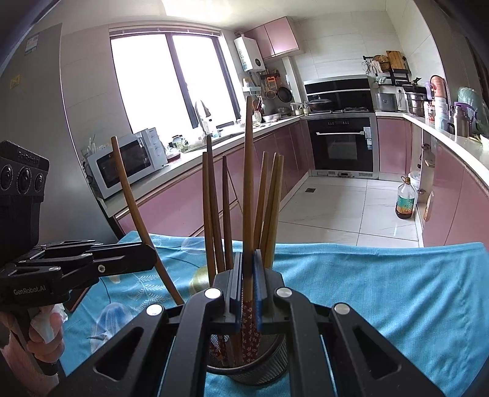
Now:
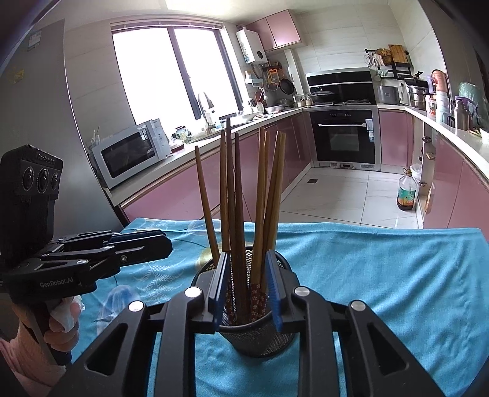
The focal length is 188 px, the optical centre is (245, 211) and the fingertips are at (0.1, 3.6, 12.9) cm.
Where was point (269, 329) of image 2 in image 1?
[263, 367]
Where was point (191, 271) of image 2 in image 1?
[185, 293]
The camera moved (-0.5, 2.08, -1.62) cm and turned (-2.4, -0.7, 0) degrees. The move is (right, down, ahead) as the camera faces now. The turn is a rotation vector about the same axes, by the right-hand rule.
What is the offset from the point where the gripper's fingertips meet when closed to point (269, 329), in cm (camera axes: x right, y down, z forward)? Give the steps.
Match in image 1: (263, 367)
Lens distortion: too large to triangulate
Estimated depth ≈ 13.0 cm
Right of the camera ≈ 1.9 cm
Down from the camera ≈ 9.6 cm
Offset = (right, down, depth) - fingertips = (1.9, 9.6, 13.0) - (0.1, 3.6, 12.9) = (1.8, 6.0, 0.1) cm
Between the fingers? no
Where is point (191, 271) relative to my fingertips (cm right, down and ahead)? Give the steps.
Match in image 1: (185, 293)
Lens distortion: too large to triangulate
Estimated depth ≈ 30.6 cm
Right of the camera ≈ -9.4 cm
Down from the camera ≈ 10.5 cm
Offset = (right, down, depth) - fingertips = (-9.4, 10.5, 30.6) - (0.1, 3.6, 12.9) = (-9.5, 6.9, 17.7) cm
Between the fingers? no
